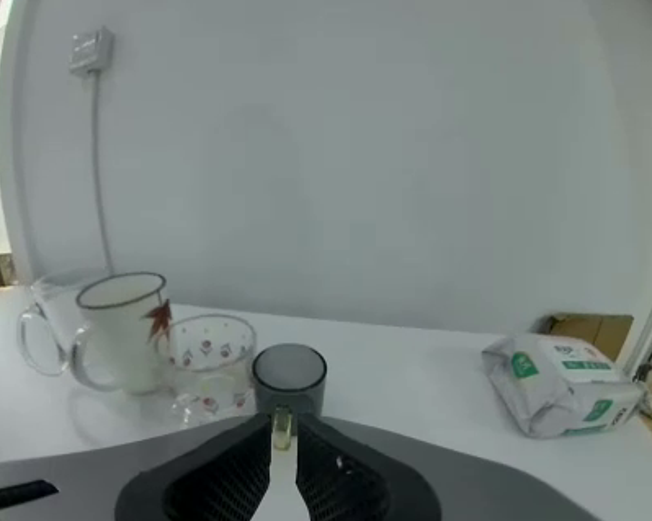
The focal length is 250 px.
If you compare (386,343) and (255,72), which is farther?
(255,72)

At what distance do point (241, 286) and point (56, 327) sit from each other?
327 mm

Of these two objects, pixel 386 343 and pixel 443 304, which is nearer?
pixel 386 343

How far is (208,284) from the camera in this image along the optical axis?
449 mm

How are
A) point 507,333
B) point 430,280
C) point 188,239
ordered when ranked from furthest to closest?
point 507,333 > point 430,280 > point 188,239

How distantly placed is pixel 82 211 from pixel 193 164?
29.6 cm

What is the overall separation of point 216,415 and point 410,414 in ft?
0.536

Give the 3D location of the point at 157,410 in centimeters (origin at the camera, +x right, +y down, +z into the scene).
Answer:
(-13.8, 12.5, 15.1)

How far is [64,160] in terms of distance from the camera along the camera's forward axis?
1.136ft

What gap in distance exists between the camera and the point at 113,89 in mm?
331

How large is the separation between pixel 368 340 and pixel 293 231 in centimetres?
23.5

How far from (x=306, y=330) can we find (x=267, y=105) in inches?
14.41

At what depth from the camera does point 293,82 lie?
0.372m

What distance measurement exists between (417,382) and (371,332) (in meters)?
0.097

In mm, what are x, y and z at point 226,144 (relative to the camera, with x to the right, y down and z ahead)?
(-164, -205, 389)

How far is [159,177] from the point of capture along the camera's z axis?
39.1 cm

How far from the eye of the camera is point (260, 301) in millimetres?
463

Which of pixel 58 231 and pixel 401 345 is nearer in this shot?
pixel 401 345

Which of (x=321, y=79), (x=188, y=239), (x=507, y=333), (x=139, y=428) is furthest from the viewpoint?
(x=507, y=333)

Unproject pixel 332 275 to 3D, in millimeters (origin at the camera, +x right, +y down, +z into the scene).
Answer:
(13, 27, 462)

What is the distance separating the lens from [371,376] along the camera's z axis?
9.11 inches

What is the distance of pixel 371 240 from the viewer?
451 mm

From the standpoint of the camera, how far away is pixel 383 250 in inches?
18.03
